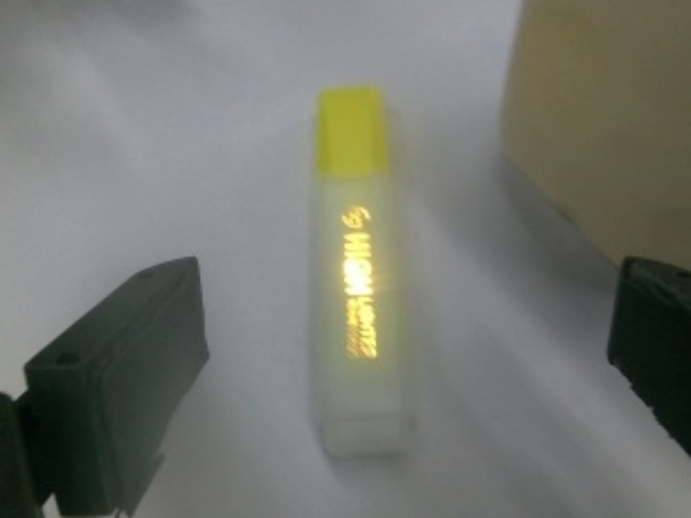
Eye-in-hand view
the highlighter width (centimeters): 2.3
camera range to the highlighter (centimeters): 12.5
